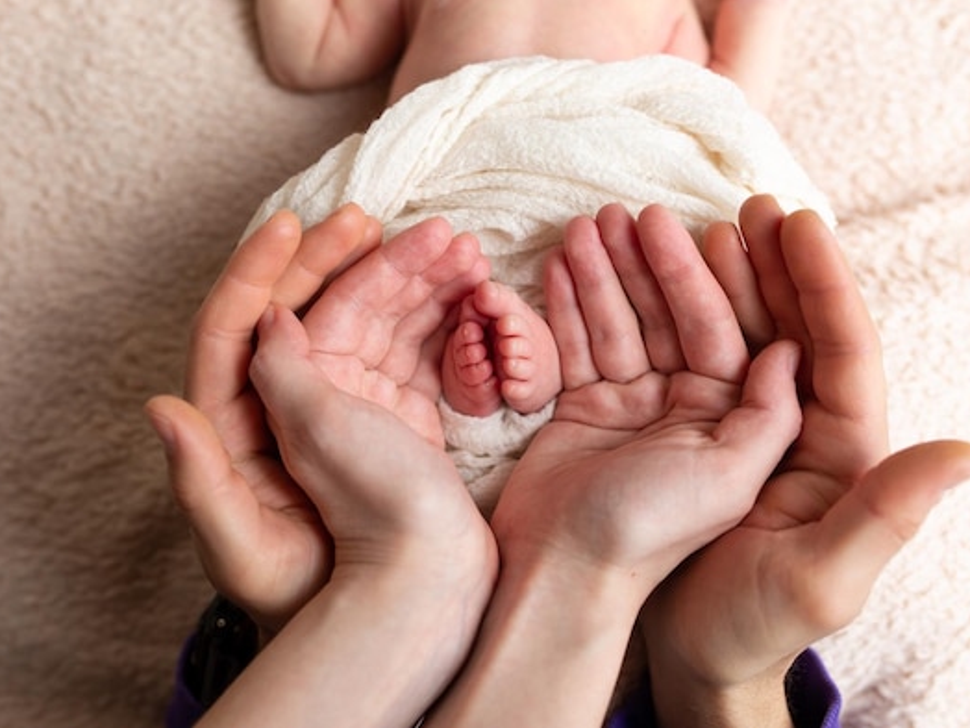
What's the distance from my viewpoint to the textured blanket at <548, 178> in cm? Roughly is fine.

73 cm

